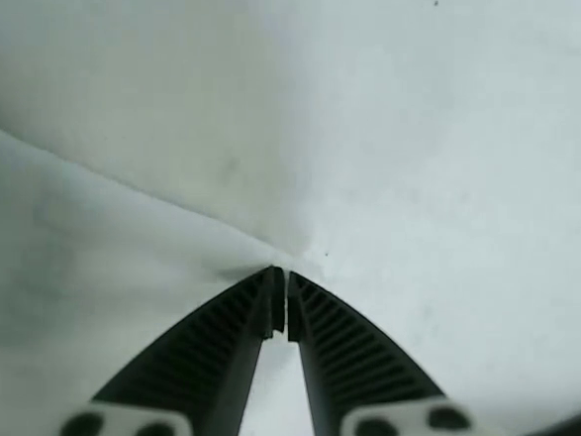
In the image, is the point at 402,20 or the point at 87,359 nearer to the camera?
the point at 402,20

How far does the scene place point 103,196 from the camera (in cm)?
13.9

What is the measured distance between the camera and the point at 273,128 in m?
0.128

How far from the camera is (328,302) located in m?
0.119

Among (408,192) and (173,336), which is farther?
(408,192)

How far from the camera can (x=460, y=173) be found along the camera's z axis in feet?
0.423

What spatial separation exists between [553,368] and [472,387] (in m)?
0.028

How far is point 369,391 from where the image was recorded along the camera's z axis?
8.6 centimetres

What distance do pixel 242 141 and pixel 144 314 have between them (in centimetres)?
7.1

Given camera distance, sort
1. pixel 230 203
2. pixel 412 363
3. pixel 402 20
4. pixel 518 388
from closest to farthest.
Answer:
pixel 412 363, pixel 402 20, pixel 230 203, pixel 518 388

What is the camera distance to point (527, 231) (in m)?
0.135

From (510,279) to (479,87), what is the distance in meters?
0.062

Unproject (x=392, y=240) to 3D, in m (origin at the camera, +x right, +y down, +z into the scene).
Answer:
(0.032, 0.007, 0.139)

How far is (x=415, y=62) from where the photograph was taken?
0.388 ft

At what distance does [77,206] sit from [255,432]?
10.7 centimetres

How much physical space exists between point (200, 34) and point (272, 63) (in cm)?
2.0

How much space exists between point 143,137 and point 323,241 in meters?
0.062

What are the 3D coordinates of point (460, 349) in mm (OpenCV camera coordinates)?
(59, 45, 153)

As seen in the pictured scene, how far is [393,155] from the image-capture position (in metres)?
0.128

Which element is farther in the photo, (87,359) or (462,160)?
(87,359)

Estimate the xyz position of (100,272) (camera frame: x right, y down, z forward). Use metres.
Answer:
(-0.063, 0.018, 0.150)

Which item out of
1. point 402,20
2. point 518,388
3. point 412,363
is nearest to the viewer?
point 412,363

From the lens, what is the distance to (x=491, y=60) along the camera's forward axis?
0.383 feet
